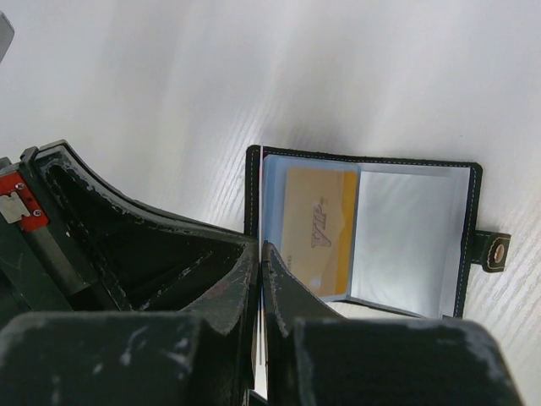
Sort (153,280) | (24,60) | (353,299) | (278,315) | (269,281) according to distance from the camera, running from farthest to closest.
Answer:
(24,60), (353,299), (153,280), (269,281), (278,315)

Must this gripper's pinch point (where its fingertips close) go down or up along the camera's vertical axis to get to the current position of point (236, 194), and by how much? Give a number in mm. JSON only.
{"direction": "up", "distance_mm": 29}

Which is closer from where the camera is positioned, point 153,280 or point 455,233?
point 153,280

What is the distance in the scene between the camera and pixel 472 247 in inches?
7.91

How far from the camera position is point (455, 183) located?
0.675ft

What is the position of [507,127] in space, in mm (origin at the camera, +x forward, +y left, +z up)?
(196, -142, 47)

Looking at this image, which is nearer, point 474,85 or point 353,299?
point 474,85

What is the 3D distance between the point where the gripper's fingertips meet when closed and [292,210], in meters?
0.045

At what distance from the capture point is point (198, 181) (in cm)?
28.0

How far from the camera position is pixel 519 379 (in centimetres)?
20.1

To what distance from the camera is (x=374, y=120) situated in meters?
0.224

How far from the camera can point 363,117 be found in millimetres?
227

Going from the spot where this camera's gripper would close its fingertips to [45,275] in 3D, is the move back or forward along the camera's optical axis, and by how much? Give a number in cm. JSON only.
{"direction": "back", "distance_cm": 2.9}

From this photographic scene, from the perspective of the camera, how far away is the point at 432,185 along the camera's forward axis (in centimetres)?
20.9

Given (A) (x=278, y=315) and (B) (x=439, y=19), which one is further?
(B) (x=439, y=19)

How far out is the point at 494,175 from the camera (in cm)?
20.0

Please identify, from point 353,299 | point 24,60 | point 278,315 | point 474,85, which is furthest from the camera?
point 24,60

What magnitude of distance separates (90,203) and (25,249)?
0.090ft

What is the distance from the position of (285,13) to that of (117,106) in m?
0.175

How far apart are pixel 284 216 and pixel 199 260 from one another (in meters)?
0.052

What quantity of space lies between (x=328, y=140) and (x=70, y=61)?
280 mm

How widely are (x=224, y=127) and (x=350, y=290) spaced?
15.8cm

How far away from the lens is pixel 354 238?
0.744ft

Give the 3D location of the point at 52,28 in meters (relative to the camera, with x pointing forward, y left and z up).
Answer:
(0.338, 0.225, 0.183)

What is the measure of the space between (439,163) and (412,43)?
8.0 cm

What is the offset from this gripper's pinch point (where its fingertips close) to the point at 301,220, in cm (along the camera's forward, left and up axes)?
(4.4, -2.2, 1.2)

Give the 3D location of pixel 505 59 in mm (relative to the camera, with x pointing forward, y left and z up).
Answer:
(194, -139, 87)
